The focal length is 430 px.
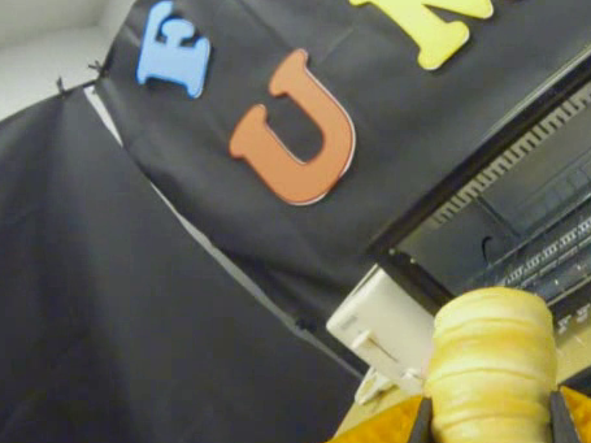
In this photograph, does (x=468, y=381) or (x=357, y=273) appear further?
(x=357, y=273)

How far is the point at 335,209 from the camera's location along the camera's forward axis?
90.8 cm

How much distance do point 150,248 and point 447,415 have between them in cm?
106.3

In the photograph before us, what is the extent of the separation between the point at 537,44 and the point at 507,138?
17.90 inches

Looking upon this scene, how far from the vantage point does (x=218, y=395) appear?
89.6 centimetres

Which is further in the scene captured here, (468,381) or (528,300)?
(528,300)

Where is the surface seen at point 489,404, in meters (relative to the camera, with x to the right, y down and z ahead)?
(0.054, 0.065, 0.108)

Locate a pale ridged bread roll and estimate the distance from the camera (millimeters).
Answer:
(490, 399), 110 millimeters

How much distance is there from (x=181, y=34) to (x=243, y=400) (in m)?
1.124

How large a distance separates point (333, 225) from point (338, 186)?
0.099 m

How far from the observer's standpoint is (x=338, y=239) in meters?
0.925

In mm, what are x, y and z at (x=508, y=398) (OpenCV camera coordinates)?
(61, 64, 109)

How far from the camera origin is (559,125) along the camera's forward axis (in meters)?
0.247

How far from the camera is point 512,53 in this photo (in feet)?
1.948

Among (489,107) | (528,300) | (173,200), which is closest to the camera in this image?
(528,300)

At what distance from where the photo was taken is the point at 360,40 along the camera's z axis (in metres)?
0.790

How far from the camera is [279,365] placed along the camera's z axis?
97.6cm

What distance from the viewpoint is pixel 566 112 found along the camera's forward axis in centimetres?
24.0

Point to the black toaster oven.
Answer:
(587,183)
